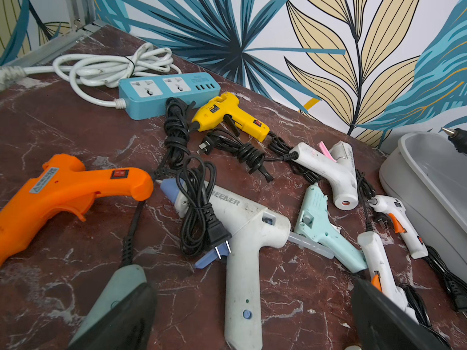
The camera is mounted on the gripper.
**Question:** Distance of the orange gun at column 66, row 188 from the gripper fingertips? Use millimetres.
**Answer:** 203 millimeters

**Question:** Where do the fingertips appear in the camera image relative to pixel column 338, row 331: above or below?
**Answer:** Above

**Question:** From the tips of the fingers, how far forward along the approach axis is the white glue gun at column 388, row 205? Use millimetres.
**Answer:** 255 millimeters

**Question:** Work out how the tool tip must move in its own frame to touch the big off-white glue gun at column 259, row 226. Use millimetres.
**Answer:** Right 7 millimeters, down 75 millimeters and forward 128 millimeters

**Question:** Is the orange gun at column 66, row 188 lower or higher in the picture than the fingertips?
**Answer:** Higher

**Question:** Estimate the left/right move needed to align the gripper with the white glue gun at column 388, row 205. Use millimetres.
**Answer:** Right 251 millimeters

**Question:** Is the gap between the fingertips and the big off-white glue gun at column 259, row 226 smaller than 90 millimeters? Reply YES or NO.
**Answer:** NO

